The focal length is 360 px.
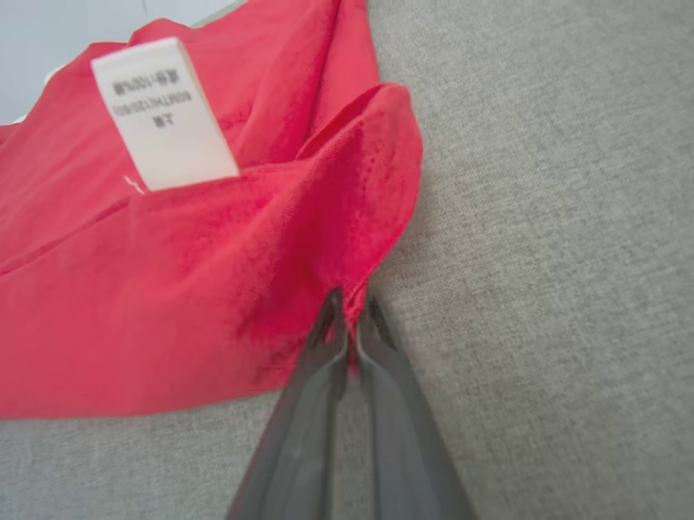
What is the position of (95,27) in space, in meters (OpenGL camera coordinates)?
(-0.324, 0.300, -0.454)

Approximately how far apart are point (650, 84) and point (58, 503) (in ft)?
0.756

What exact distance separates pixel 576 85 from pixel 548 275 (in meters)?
0.072

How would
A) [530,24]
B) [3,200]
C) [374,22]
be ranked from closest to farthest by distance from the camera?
[530,24], [374,22], [3,200]

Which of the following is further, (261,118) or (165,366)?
(261,118)

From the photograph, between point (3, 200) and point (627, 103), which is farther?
point (3, 200)

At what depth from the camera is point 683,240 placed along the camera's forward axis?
83mm

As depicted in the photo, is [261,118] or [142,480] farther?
[261,118]

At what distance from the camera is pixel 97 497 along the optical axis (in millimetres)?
107

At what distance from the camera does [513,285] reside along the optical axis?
9.3cm

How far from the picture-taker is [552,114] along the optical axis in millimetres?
112

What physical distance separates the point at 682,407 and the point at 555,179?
0.213ft

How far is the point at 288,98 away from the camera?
0.145 metres

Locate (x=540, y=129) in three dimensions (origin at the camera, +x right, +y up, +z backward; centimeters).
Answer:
(6.3, 4.2, -11.1)

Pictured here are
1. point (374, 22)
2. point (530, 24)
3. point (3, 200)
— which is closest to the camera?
point (530, 24)

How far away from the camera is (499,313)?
9.1 centimetres

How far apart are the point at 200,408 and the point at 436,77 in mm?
144

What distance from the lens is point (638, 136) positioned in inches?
3.91

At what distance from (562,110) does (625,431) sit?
0.096 meters

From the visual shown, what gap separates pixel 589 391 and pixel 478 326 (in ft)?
0.092

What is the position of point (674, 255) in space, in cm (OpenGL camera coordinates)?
(8.2, 0.1, -8.3)

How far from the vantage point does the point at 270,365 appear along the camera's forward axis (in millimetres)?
102

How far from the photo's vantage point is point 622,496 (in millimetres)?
69
